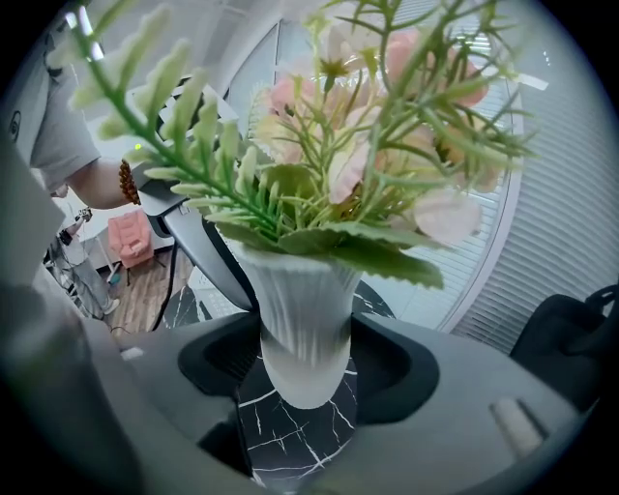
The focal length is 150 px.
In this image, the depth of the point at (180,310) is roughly 41.4 centimeters.
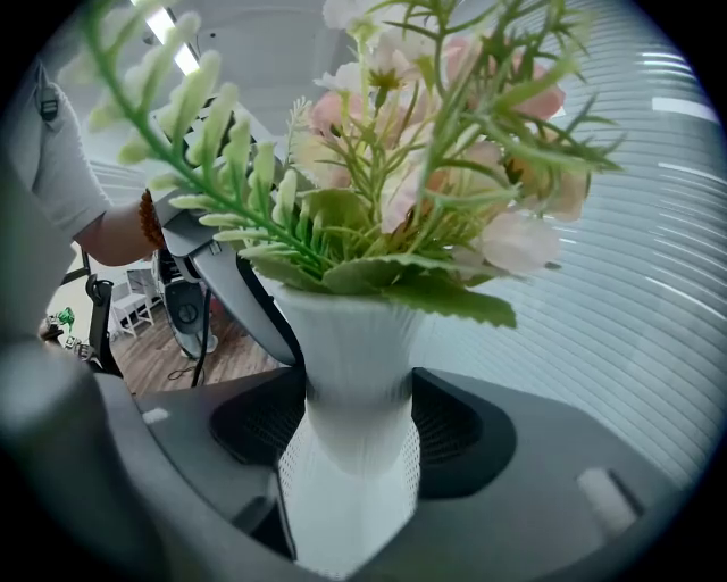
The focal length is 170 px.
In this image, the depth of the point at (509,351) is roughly 33.4 centimeters.
